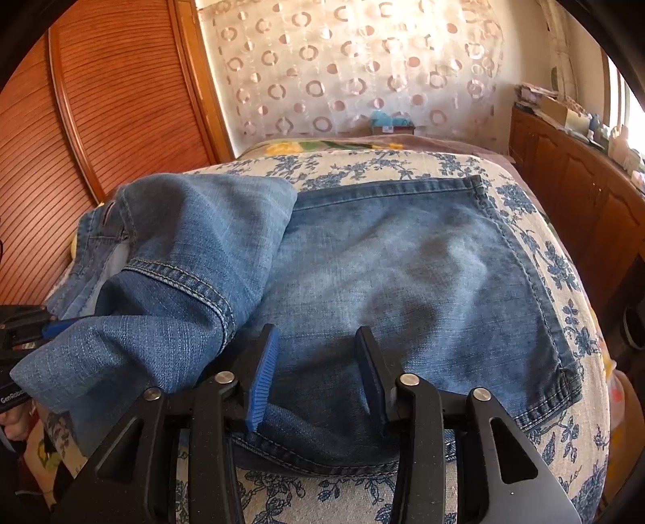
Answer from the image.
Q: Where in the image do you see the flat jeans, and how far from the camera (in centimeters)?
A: (403, 274), 14.8 centimetres
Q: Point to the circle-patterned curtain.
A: (355, 69)
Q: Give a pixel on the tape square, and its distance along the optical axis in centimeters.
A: can't see any tape square
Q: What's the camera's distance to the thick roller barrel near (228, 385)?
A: not found
